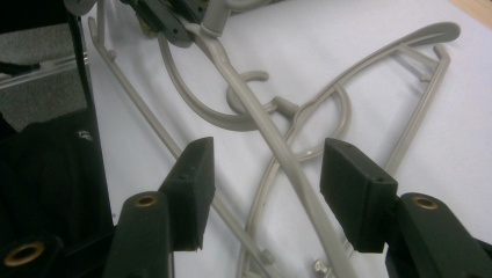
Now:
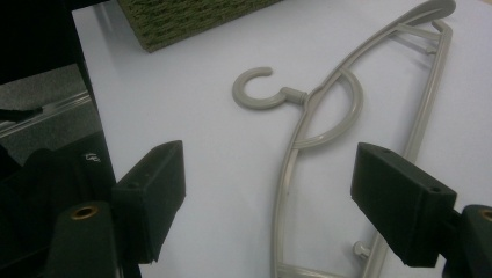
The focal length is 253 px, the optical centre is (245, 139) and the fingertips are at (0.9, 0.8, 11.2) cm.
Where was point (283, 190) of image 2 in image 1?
[260, 199]
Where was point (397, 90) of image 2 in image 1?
[386, 113]
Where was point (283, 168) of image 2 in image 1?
[263, 181]
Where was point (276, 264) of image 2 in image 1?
[242, 272]
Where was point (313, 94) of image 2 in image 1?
[304, 107]
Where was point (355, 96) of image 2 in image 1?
[344, 115]
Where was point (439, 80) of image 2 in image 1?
[427, 107]
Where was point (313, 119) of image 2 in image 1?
[301, 133]
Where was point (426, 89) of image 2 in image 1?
[413, 115]
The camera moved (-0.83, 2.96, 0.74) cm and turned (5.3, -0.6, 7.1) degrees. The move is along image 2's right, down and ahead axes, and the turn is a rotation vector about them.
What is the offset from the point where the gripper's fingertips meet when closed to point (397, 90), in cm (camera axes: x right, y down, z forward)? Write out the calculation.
Same point in image 1: (386, 113)
Lens distortion: small
Corrected for the turn = (386, 113) rotated by (-5.3, 0.6, -7.1) degrees = (385, 119)
Parallax in y = 119 - 90 = 29 px
Pixels from centre = 119 - 139 = -20 px
Depth = (focal length * move down - pixels from centre * move ahead) / parallax = (253 * 2.96 - (-20) * 0.74) / 29 = (748.88 - (-14.8)) / 29 = 763.68 / 29 = 26.3 cm
Right of the camera ≈ 16.0 cm
Down from the camera ≈ -5.2 cm
Offset = (right, down, depth) - fingertips = (16.0, -5.2, 26.3) - (0.9, 0.8, 11.2) = (15.1, -6.0, 15.1) cm
Between the fingers? no
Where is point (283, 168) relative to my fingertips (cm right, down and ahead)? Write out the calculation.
Same point in image 1: (263, 181)
Lens distortion: small
Corrected for the turn = (263, 181) rotated by (-5.3, 0.6, -7.1) degrees = (273, 203)
Parallax in y = 203 - 168 = 35 px
Pixels from centre = 203 - 139 = 64 px
Depth = (focal length * move down - pixels from centre * move ahead) / parallax = (253 * 2.96 - 64 * 0.74) / 35 = (748.88 - 47.36) / 35 = 701.52 / 35 = 20.0 cm
Right of the camera = (x - centre x) * depth / focal length = (283 - 245) * 20.0 / 253 = 3.0 cm
Down from the camera = (y - centre y) * depth / focal length = (168 - 139) * 20.0 / 253 = 2.3 cm
Offset = (right, down, depth) - fingertips = (3.0, 2.3, 20.0) - (0.9, 0.8, 11.2) = (2.1, 1.5, 8.8) cm
Between the fingers? no
